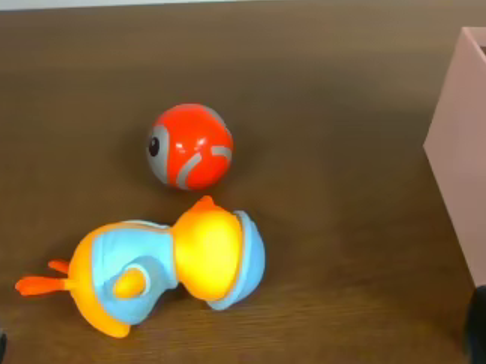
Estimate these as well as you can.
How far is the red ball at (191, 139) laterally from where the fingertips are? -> left by 3.0 cm
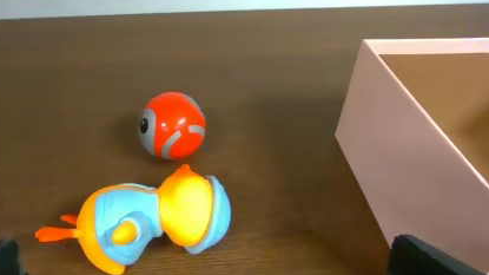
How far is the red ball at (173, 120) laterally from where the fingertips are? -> left by 3.0 cm
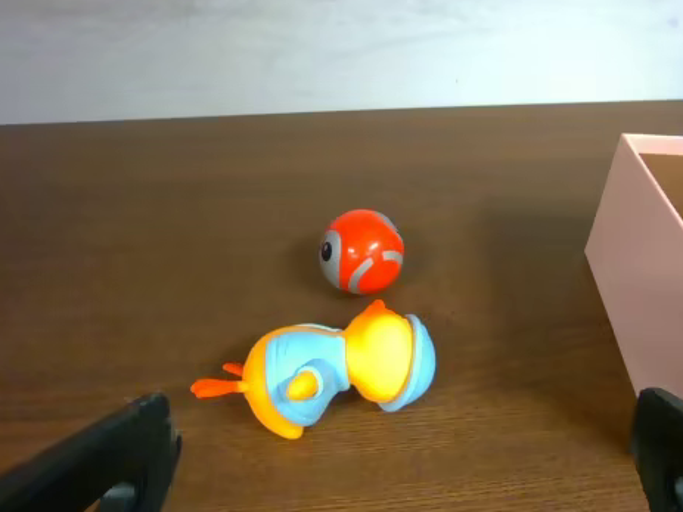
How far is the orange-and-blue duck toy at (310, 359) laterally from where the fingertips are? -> left by 4.9 cm
